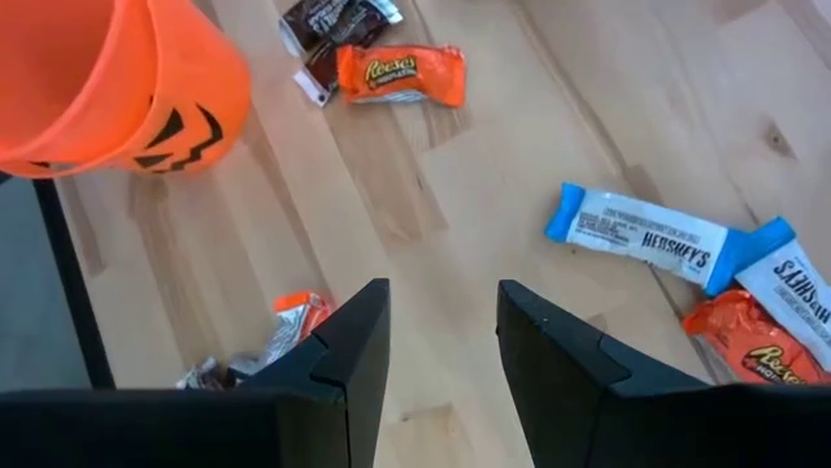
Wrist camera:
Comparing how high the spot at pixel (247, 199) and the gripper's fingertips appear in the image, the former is higher.
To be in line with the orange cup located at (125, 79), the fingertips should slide 144 mm left.
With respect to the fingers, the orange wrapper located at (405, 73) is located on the left.
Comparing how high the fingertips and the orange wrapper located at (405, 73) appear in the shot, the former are lower.
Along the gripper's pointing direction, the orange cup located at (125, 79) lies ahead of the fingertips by 110 mm.
